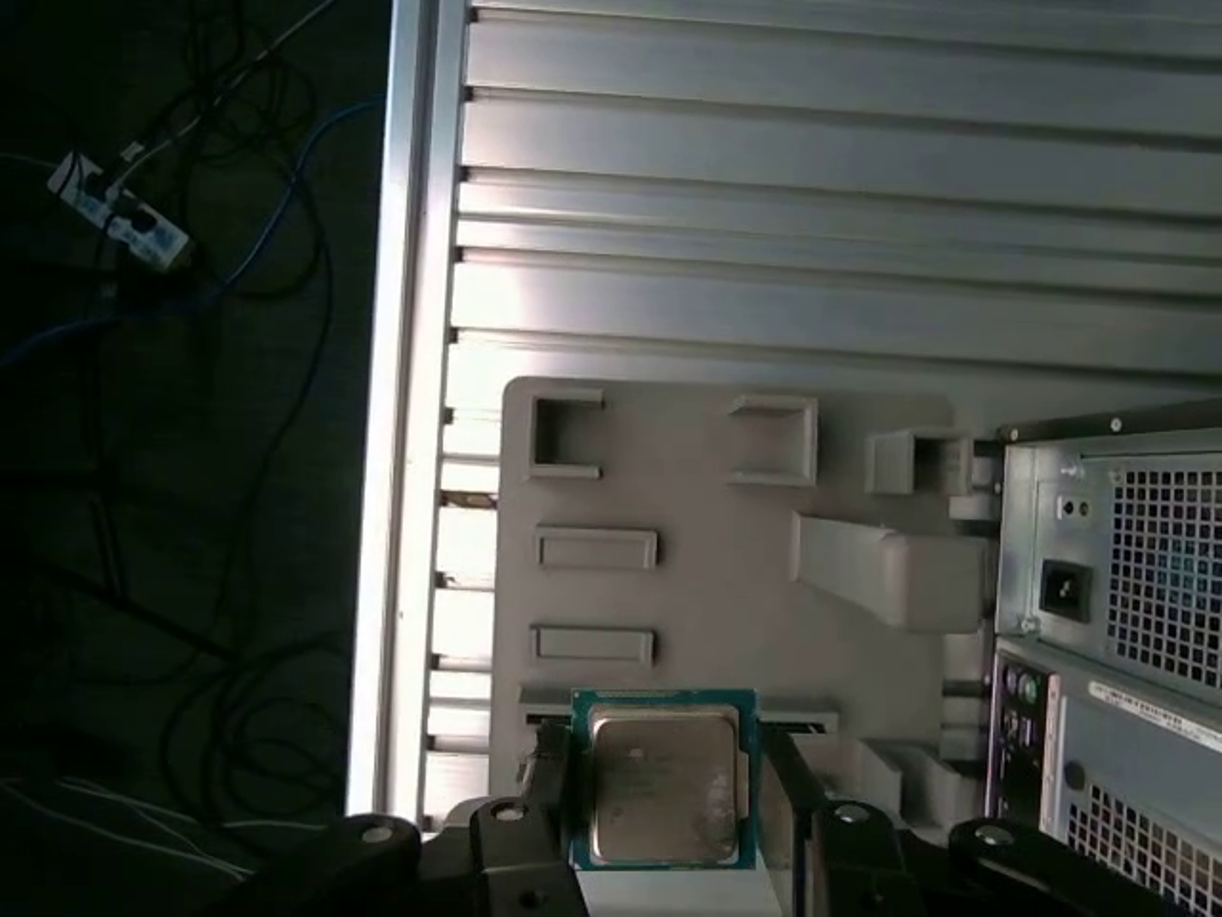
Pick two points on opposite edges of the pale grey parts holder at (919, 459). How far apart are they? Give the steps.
Real size ~ 4.6 cm
Opposite edges: (868, 460), (973, 463)
Apparent size = sqrt((973 - 868)**2 + (463 - 460)**2) = 105 px
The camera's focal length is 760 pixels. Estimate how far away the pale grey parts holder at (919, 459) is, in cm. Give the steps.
Depth = focal length * real size / apparent size = 760 * 4.6 / 105 = 33.3 cm
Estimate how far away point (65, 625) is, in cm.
118.0
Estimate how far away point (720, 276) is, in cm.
37.0
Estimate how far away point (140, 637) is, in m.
1.18
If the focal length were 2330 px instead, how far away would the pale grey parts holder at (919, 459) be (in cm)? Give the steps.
Depth = focal length * real size / apparent size = 2330 * 4.6 / 105 = 102.1 cm
